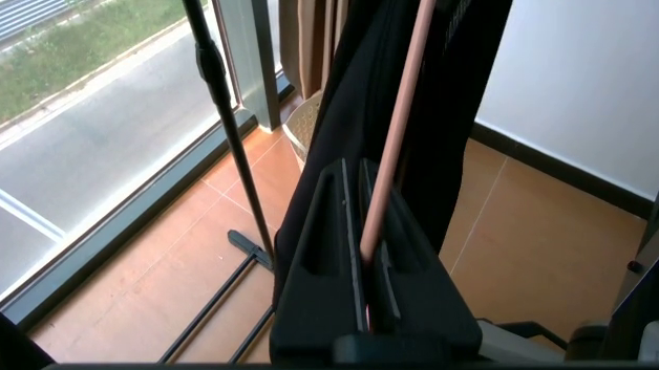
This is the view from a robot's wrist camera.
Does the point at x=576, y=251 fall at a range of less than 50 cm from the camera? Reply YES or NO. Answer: NO
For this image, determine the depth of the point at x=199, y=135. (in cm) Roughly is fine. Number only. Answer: 139
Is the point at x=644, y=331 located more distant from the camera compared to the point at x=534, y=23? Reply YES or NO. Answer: NO
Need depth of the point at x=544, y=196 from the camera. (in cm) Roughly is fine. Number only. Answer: 129
